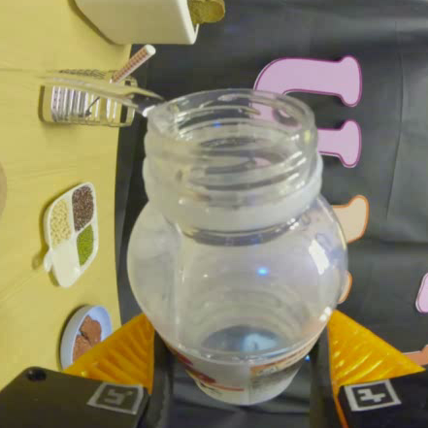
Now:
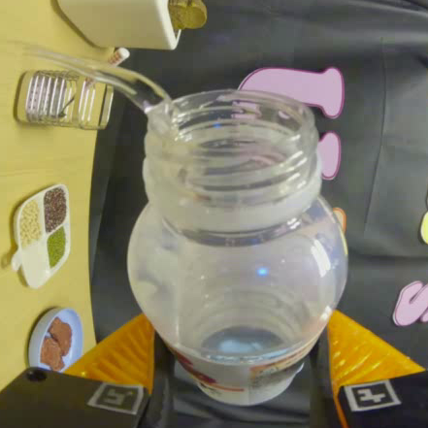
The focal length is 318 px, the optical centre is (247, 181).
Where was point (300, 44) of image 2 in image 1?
[316, 34]
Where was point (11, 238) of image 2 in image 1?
[41, 238]
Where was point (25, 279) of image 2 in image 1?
[56, 279]
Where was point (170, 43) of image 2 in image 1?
[189, 37]
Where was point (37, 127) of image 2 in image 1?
[63, 127]
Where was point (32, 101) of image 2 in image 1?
[57, 101]
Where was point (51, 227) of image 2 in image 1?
[80, 226]
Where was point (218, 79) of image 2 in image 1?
[237, 71]
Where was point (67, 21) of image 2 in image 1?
[85, 20]
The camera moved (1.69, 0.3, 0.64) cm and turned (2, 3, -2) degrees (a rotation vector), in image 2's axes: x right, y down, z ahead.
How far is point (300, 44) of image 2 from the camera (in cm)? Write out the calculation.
In image 1: (316, 34)
Lens distortion: too large to triangulate
Depth by eye ≈ 80.4 cm
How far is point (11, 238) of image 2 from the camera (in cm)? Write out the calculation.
In image 1: (41, 238)
Lens distortion: too large to triangulate
Depth by eye ≈ 32.1 cm
